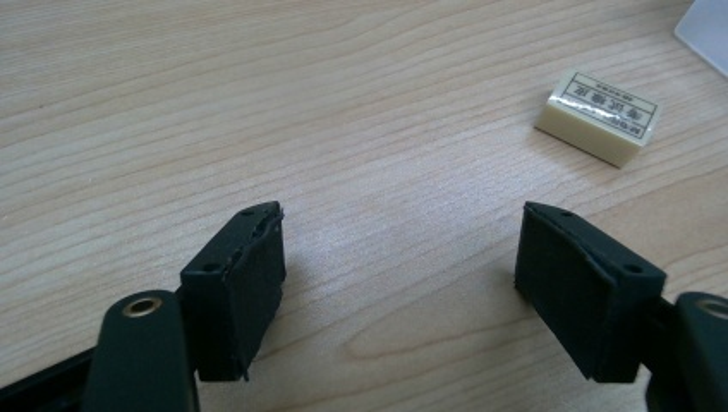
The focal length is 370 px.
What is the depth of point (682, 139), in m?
0.130
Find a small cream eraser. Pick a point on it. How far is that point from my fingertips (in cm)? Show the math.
Where the fingertips would meet: at (395, 230), depth: about 11.4 cm
Small cream eraser: at (598, 115), depth: about 11.9 cm
Forward = object depth - fingertip depth = 11.9 - 11.4 = 0.5 cm
Right of the fingertips: about 6.6 cm
Down from the fingertips: about -3.6 cm
Straight-line distance = sqrt(forward^2 + right^2 + down^2) = sqrt(0.5^2 + 6.6^2 + (-3.6)^2) = 7.5 cm
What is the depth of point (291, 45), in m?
0.156
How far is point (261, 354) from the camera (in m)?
0.097
